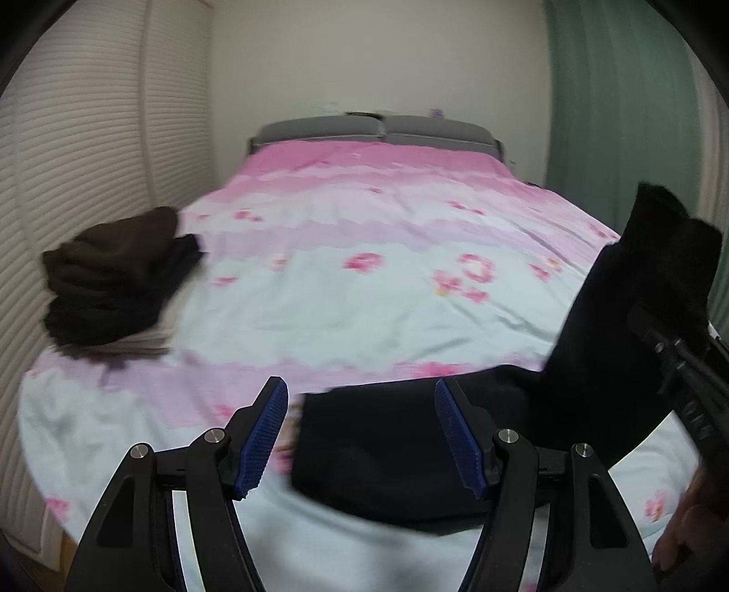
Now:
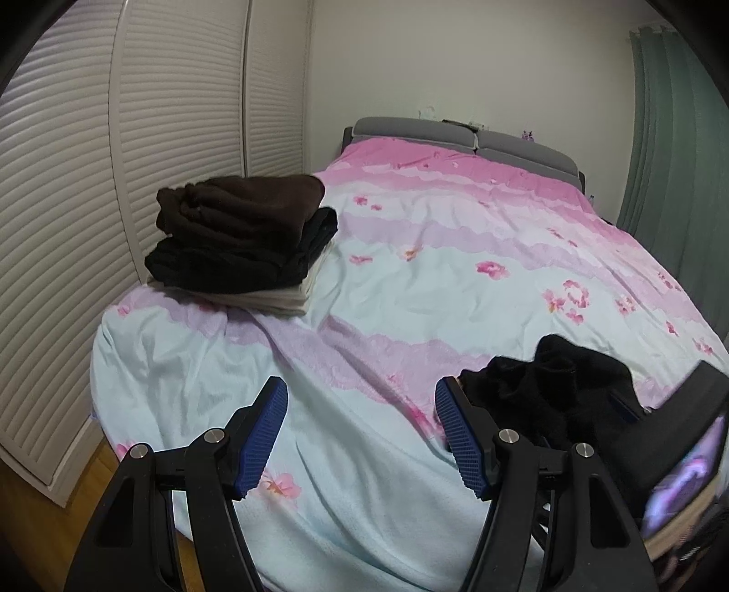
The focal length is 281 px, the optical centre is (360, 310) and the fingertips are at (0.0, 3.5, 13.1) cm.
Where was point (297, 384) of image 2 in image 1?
[150, 426]
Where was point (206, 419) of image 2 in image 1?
[92, 468]
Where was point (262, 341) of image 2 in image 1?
[131, 386]
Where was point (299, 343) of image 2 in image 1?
[158, 383]
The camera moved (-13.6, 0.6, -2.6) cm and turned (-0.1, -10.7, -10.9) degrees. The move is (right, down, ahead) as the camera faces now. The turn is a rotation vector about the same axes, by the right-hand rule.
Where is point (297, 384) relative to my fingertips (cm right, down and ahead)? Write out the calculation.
Match in image 1: (150, 426)
Lens distortion: too large to triangulate
Depth by eye ≈ 29.9 cm
Right of the camera ≈ -7.0 cm
Down from the camera ≈ 8.3 cm
From the fingertips = (right, down, depth) - fingertips = (-7.0, 8.3, 29.9) - (0.0, 3.5, 13.1) = (-7.0, 4.8, 16.8) cm
Would the fingertips close on that exact spot? no
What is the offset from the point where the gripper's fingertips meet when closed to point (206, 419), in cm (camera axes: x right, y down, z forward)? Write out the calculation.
Match in image 1: (92, 468)
Lens distortion: too large to triangulate
Depth by eye ≈ 24.5 cm
Right of the camera ≈ -16.1 cm
Down from the camera ≈ 11.4 cm
From the fingertips = (right, down, depth) - fingertips = (-16.1, 11.4, 24.5) - (0.0, 3.5, 13.1) = (-16.1, 7.9, 11.4) cm
Would the fingertips close on that exact spot? no
